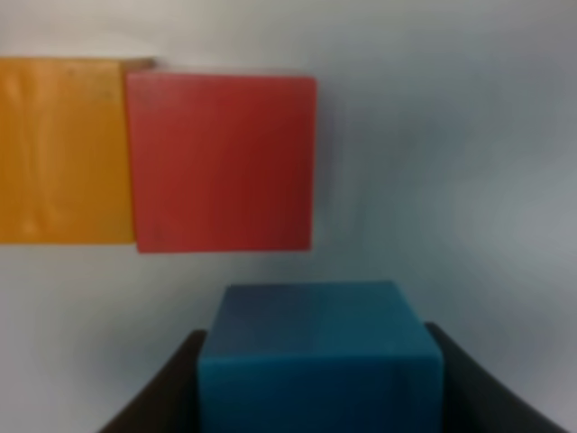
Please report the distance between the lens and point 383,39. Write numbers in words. sixteen centimetres
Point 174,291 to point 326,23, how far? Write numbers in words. nine centimetres
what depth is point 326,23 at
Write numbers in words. fifteen centimetres
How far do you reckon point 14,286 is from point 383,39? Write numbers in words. thirteen centimetres
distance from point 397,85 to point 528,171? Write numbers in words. five centimetres
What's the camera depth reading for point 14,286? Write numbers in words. sixteen centimetres
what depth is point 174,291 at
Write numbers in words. seventeen centimetres
